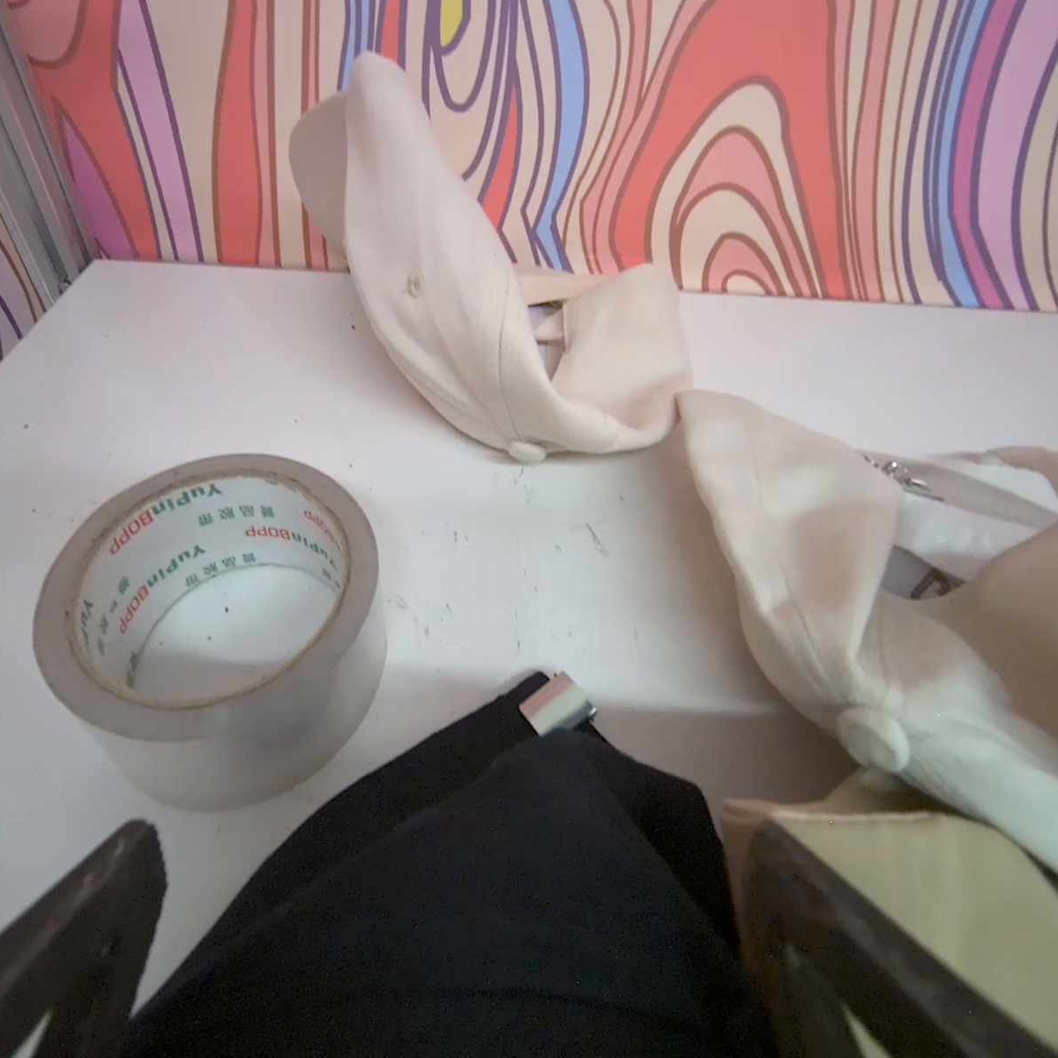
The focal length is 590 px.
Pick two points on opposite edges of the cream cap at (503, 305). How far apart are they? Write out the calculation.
Real span ≈ 23.8 cm
Edges: (289, 143), (666, 429)
Span in pixels = √((666 − 289)² + (429 − 143)²) = 473 px
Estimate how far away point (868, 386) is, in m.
0.333
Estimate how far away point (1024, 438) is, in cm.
30.9
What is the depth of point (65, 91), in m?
0.362
